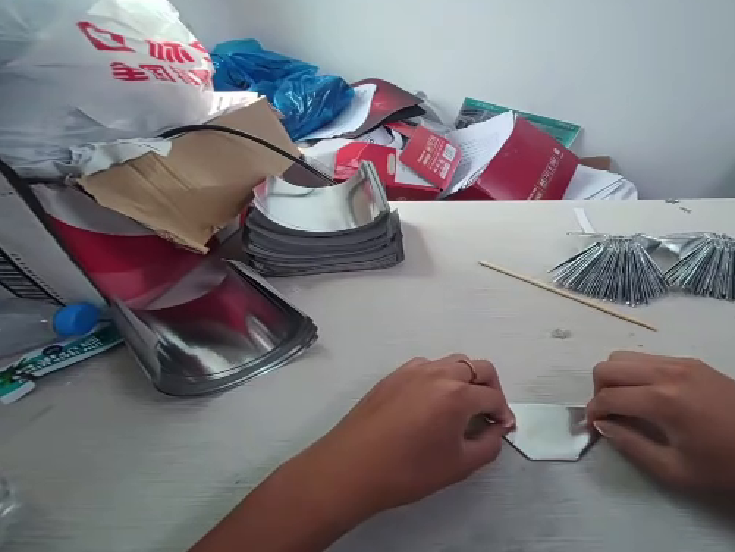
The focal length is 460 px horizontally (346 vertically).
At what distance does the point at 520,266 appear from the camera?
1.567 feet

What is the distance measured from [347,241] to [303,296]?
0.270 ft

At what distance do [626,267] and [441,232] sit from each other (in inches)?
8.57

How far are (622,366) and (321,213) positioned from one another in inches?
11.88

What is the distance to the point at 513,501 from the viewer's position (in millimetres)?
306

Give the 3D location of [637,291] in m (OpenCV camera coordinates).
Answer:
(0.257, 0.023, 0.415)

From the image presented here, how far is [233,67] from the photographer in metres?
0.885

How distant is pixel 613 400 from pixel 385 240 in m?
0.287

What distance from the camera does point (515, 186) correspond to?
0.923m

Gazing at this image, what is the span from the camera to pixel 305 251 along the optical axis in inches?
19.35

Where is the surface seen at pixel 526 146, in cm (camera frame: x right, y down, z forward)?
(34.8, -37.6, 93.6)

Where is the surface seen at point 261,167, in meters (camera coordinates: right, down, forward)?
(-0.120, -0.167, 0.551)

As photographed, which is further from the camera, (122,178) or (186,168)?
(186,168)

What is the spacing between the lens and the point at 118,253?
448mm

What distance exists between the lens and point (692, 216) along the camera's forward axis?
0.522 meters

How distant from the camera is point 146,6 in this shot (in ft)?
1.480

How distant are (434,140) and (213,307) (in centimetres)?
70.9

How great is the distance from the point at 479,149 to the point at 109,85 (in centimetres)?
76.4

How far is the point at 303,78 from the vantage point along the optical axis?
916 mm
